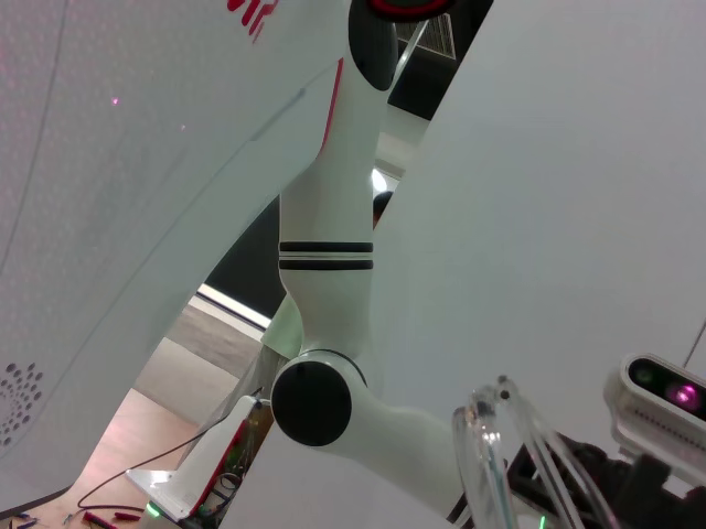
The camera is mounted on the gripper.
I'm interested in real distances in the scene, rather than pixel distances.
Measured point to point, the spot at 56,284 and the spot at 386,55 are 28.3 centimeters apart.
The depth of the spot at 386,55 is 44.4 centimeters.
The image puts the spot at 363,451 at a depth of 48.2 centimeters.
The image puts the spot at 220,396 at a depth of 276.4 centimeters.
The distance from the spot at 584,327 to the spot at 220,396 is 223.7 centimeters.
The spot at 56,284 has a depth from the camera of 23.6 centimeters.
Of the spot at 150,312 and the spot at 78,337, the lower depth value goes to the spot at 78,337.
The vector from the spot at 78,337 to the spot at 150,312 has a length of 4.7 centimeters.
